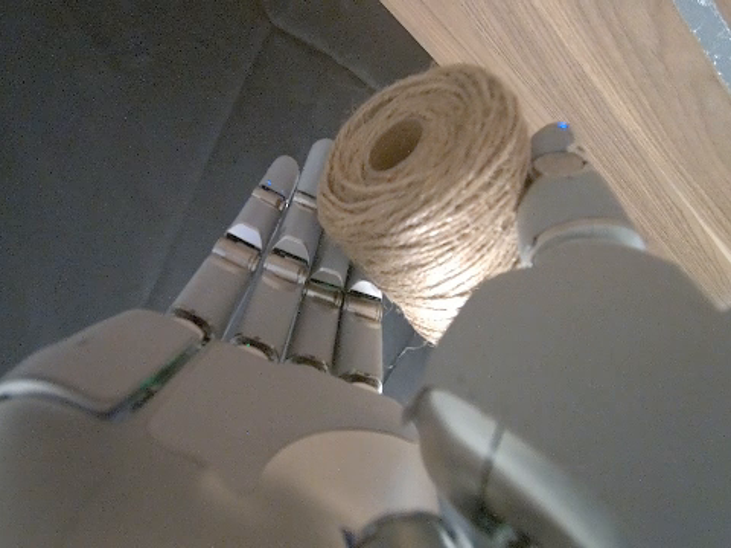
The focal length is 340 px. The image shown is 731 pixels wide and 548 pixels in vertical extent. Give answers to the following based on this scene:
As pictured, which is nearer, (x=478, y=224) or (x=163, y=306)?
(x=478, y=224)

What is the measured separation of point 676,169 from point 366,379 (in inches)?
19.17

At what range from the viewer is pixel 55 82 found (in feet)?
1.246

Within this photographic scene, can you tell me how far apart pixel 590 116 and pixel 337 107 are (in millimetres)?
302

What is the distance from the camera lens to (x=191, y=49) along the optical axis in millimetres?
412

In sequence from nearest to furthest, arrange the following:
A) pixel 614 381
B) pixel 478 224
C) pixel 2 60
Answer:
pixel 614 381
pixel 478 224
pixel 2 60

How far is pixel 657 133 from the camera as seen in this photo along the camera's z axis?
39.6 cm

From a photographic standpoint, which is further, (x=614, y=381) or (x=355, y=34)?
(x=355, y=34)

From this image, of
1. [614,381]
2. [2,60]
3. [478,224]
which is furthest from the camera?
[2,60]

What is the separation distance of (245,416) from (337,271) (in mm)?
70

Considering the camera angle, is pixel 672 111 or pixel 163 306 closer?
pixel 672 111

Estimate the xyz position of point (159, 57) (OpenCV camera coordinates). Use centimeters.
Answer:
(-25.9, -25.0, 40.4)

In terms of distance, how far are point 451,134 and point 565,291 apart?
0.186 feet

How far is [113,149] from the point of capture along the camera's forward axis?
0.406 m

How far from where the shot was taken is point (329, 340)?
0.367 ft

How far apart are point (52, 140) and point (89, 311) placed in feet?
0.677

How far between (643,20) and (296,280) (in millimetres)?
369

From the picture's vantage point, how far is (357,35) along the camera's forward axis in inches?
18.05

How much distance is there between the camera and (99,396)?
50 millimetres

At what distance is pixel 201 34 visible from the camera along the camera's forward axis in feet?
1.351

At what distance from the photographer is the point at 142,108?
1.336 feet

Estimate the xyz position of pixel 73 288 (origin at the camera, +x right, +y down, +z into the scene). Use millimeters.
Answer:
(-397, 18, 418)

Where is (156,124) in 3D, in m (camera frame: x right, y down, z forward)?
(-0.271, -0.179, 0.414)
